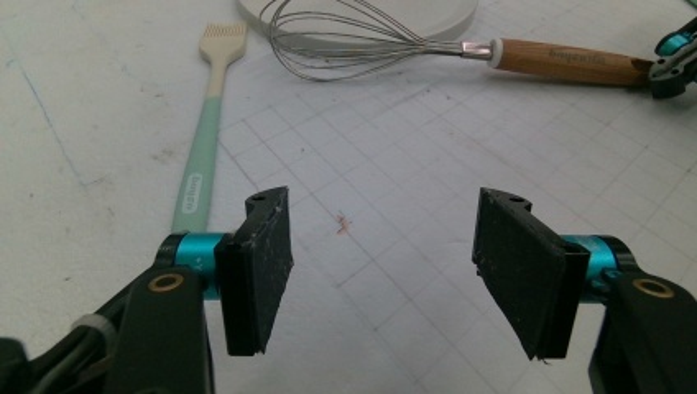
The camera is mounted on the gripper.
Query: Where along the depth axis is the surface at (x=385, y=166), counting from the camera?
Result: Roughly 19.6 cm
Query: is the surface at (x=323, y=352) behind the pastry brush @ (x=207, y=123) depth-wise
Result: No
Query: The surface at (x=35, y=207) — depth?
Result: Roughly 17.4 cm
